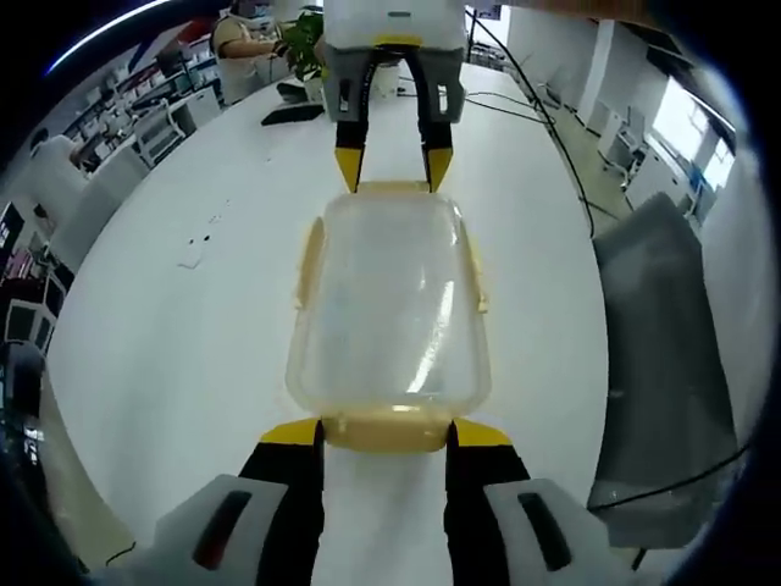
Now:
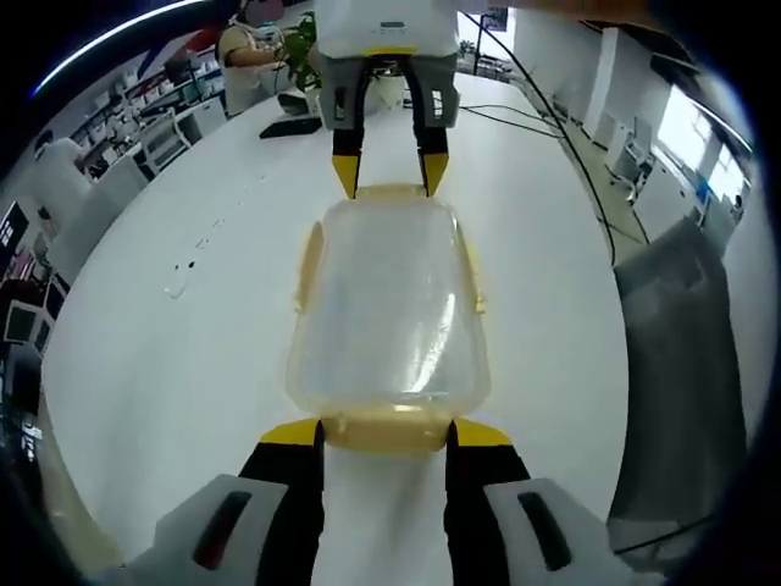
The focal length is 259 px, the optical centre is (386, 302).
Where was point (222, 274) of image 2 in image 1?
[235, 247]
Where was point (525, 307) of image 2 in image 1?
[508, 271]
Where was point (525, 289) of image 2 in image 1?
[508, 257]
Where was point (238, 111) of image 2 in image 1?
[235, 100]
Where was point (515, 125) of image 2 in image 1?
[506, 112]
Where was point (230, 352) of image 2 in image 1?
[246, 314]
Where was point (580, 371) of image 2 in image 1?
[560, 328]
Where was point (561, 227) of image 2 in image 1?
[544, 205]
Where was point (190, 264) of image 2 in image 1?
[203, 241]
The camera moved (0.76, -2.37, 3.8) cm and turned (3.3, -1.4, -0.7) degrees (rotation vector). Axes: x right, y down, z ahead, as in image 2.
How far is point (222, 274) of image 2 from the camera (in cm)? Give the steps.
Match in image 1: (235, 247)
Lens distortion: too large to triangulate
Depth by eye ≈ 27.5 cm
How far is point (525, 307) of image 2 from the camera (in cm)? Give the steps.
Match in image 1: (508, 271)
Lens distortion: too large to triangulate
Depth by eye ≈ 24.2 cm
